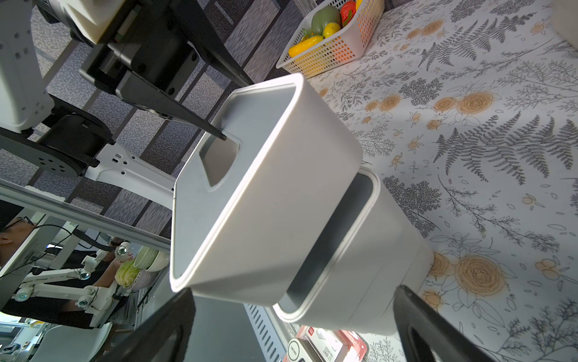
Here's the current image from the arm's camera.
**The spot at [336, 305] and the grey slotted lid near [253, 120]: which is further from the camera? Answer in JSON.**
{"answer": "spot at [336, 305]"}

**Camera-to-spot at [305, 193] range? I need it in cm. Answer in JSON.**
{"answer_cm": 10.8}

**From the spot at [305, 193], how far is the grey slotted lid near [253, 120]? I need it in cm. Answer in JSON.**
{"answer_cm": 5.8}

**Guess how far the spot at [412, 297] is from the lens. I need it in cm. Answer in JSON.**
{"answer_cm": 8.7}

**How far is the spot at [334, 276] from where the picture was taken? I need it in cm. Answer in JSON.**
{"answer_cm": 14.3}

